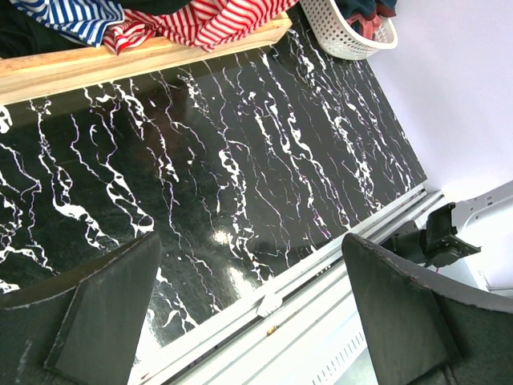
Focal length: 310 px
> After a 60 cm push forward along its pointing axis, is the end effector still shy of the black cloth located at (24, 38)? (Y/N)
N
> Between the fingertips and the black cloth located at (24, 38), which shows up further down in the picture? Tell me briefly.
The fingertips are further down in the picture.
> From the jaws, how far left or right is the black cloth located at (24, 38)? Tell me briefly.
Maybe 24.9 cm to the left.
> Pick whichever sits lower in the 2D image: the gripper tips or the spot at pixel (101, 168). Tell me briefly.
In the 2D image, the gripper tips appear lower than the spot at pixel (101, 168).
